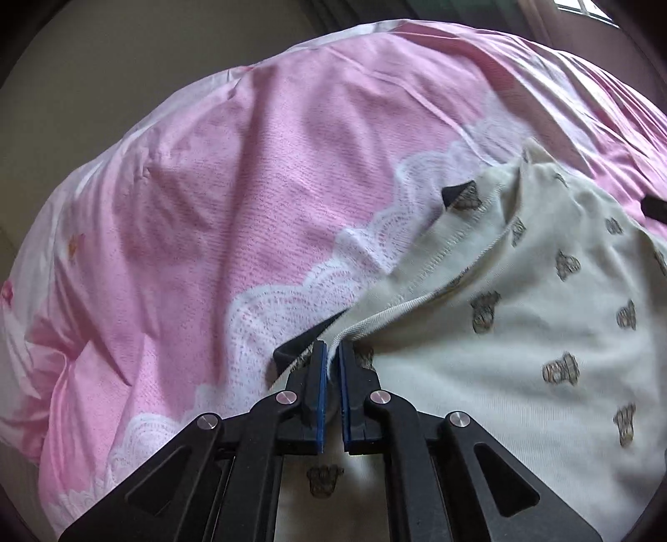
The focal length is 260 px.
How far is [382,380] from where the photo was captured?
0.109 meters

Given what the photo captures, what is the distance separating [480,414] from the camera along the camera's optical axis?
86 millimetres

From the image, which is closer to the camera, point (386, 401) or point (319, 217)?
point (386, 401)

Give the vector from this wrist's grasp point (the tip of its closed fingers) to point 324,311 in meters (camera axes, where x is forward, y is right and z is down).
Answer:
(0.017, -0.003, -0.018)

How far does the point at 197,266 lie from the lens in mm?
183

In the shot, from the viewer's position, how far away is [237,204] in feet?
0.581

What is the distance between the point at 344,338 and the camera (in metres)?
0.119

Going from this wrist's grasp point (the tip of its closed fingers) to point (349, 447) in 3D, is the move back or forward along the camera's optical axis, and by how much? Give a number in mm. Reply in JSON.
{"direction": "back", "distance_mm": 66}

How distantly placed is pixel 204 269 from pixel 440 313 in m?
0.165

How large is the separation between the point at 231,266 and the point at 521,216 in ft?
0.604

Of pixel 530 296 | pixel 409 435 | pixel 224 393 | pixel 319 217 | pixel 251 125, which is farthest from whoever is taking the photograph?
pixel 251 125

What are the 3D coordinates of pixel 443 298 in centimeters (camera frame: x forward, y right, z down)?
(11.9, 5.7, 0.8)

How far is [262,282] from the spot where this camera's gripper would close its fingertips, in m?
0.055

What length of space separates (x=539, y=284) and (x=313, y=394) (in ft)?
0.414

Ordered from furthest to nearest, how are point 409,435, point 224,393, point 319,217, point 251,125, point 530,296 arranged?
point 251,125 → point 319,217 → point 224,393 → point 530,296 → point 409,435

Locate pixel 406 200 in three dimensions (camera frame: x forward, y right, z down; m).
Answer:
(0.165, 0.053, -0.057)

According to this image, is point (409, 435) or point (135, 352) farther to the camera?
point (135, 352)

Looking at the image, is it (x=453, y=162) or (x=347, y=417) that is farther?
(x=453, y=162)

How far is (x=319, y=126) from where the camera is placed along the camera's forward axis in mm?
174

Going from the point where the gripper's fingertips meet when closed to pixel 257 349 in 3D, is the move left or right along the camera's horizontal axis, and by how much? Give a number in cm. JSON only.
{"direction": "left", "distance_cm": 4.0}

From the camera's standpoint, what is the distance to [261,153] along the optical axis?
163 millimetres

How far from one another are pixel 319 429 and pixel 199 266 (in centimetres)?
16.2

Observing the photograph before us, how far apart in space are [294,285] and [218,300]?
0.053 metres

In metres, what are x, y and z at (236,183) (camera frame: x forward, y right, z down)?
(0.182, -0.074, -0.078)

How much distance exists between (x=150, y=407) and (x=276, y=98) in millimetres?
279

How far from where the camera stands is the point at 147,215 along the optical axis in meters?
0.179

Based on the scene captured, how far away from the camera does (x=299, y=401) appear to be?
7.6 cm
